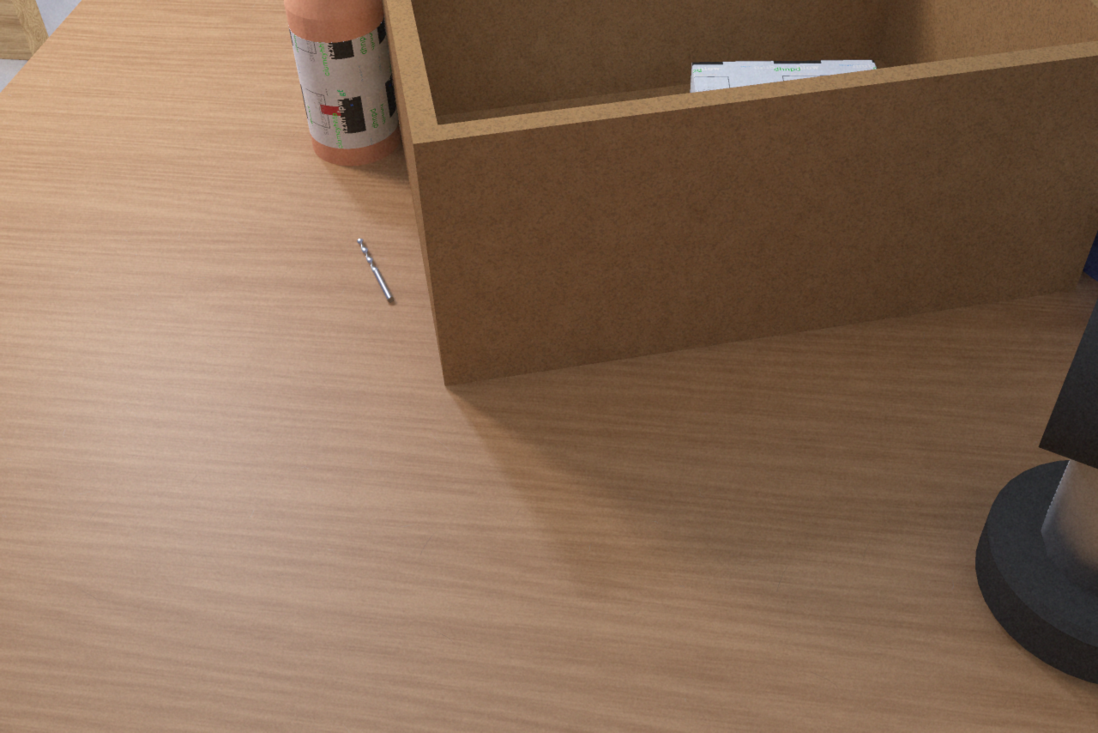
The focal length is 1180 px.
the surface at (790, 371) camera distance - 0.697 m.
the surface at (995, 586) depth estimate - 0.562 m.
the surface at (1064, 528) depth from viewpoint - 0.538 m.
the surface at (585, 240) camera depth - 0.639 m.
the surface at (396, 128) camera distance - 0.869 m.
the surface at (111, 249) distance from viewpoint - 0.799 m.
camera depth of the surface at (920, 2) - 0.857 m.
